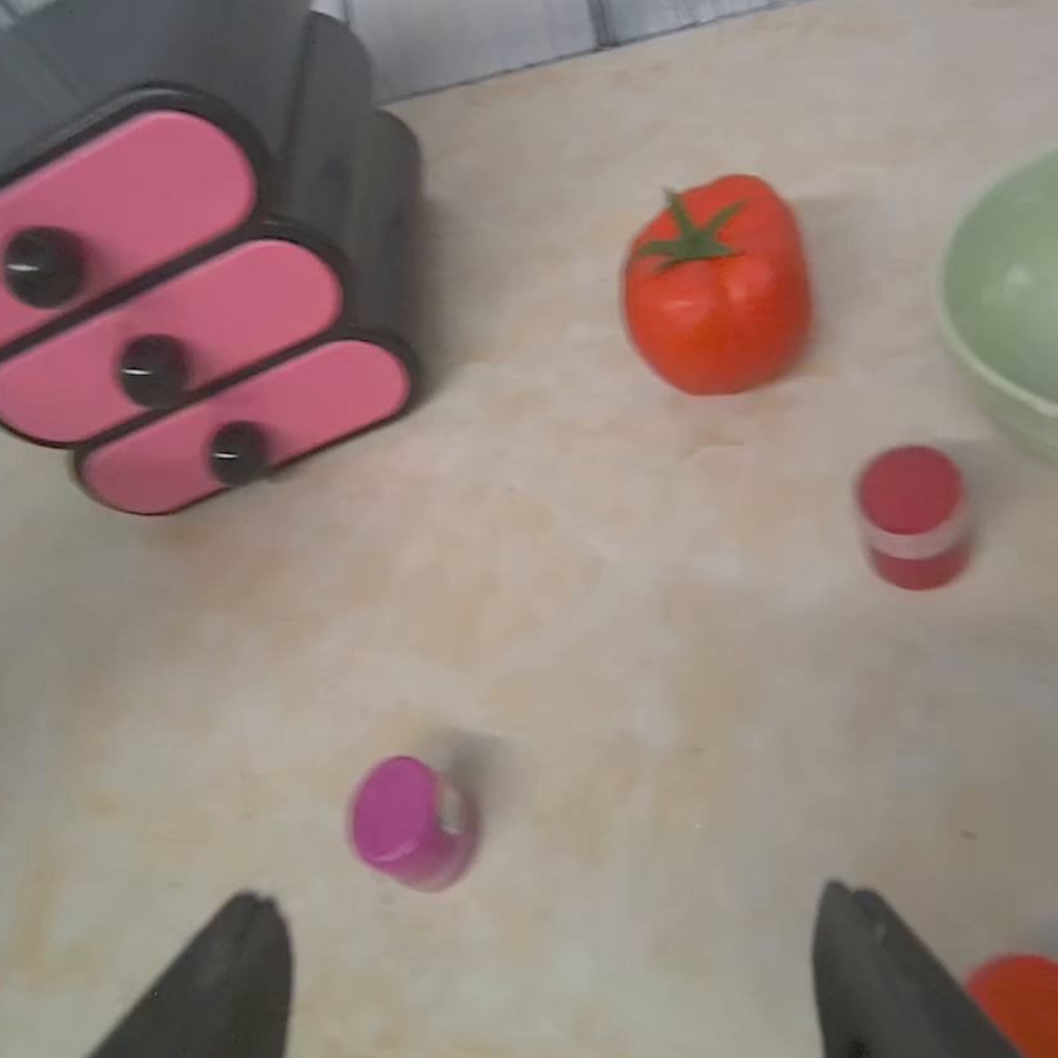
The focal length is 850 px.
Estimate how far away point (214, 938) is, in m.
0.083
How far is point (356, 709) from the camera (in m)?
0.338
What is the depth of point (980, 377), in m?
0.239
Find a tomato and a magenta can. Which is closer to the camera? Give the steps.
Tomato: pixel (711, 265), depth ~ 31.0 cm
Magenta can: pixel (415, 824), depth ~ 26.1 cm
Depths: 26.1 < 31.0
Answer: magenta can
